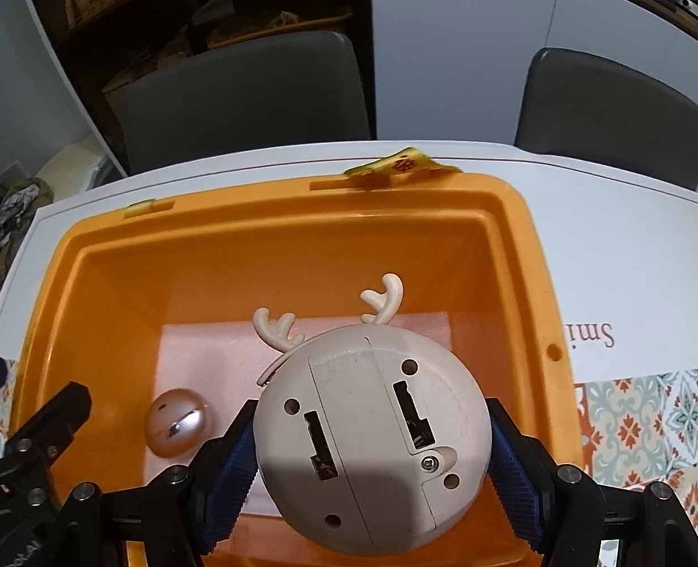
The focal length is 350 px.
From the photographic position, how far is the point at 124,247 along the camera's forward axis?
0.188m

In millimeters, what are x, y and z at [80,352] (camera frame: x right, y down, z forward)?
(-185, 41, 182)

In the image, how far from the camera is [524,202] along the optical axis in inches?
6.04

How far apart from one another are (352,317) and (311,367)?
0.177m

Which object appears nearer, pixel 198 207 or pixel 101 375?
pixel 198 207

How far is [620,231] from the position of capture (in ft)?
1.023

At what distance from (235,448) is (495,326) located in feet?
0.412

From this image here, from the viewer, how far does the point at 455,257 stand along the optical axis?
19.7 centimetres

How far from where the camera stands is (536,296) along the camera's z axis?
128 mm

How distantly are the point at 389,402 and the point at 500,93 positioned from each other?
85.7 cm

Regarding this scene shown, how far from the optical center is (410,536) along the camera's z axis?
75 millimetres

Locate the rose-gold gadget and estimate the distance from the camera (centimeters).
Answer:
(177, 422), 21.6 centimeters

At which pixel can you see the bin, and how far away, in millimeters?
(541, 322), 122 millimeters

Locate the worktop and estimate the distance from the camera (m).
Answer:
(620,243), 0.303 m

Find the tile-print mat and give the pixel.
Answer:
(676,418)

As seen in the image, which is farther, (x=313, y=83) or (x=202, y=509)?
(x=313, y=83)

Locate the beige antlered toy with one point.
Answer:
(372, 435)

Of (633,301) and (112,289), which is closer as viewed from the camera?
(112,289)

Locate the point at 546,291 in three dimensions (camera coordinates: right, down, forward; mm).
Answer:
(82, 2, 129)

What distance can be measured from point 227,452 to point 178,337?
23.5cm

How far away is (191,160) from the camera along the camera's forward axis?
47.4 cm

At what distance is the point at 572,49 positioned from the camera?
0.537 meters
